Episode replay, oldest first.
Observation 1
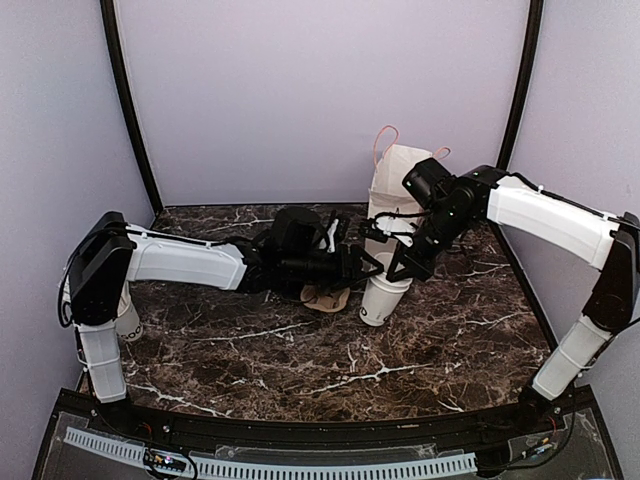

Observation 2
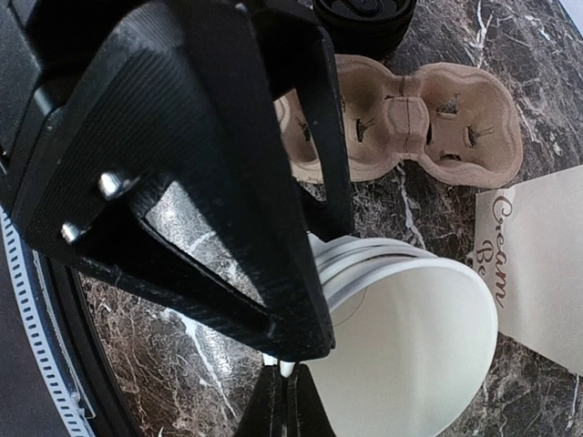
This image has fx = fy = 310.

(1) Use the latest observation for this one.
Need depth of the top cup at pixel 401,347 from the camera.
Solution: The camera is 13.8 cm from the top cup at pixel 401,347.
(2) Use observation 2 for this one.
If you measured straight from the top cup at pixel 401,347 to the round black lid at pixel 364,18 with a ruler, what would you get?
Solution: Somewhere around 23.5 cm.
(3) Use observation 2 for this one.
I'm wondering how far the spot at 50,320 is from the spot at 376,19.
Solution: It comes to 44.4 cm.
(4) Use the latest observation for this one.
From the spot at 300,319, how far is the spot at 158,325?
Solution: roughly 24.9 cm
